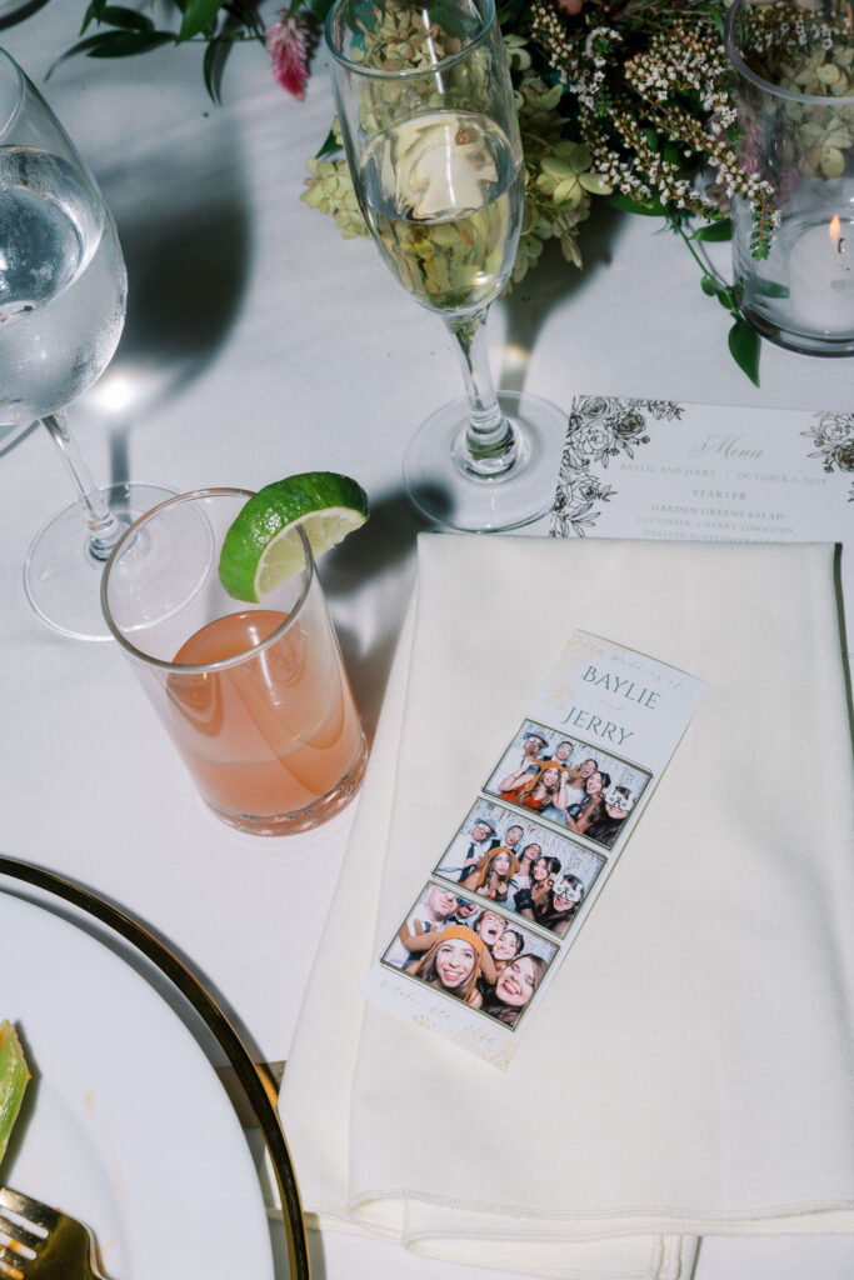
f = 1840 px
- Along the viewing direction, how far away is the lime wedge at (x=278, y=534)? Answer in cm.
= 50.6
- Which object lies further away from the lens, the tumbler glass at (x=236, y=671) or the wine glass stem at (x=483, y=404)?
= wine glass stem
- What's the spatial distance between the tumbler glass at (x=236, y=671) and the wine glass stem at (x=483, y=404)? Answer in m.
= 0.157
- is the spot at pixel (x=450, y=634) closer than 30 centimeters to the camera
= No.
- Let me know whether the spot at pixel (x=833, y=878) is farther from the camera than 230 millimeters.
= Yes.
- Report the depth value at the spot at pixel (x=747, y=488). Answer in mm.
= 591
